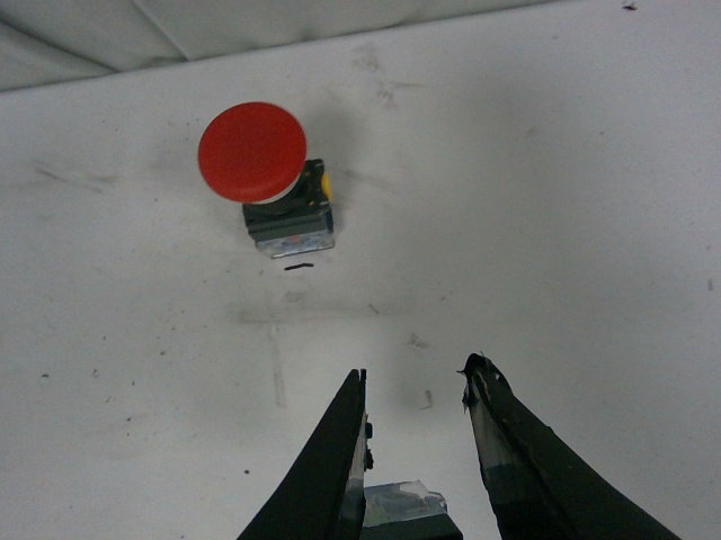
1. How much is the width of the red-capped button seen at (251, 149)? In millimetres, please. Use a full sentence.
The physical width of the red-capped button seen at (251, 149) comes out to 37 millimetres.
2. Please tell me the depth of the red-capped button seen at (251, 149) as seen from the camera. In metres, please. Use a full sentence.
The camera is separated from the red-capped button seen at (251, 149) by 0.151 metres.
